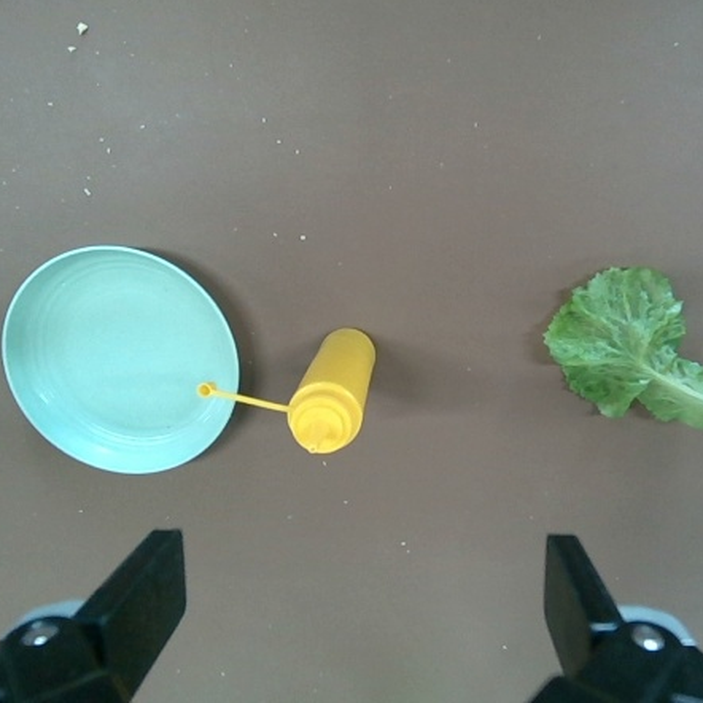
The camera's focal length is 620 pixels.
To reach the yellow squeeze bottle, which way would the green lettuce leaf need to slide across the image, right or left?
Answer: left
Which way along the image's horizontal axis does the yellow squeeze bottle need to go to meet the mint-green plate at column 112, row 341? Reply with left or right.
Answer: left
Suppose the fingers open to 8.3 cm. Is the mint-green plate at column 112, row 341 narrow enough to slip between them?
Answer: nope
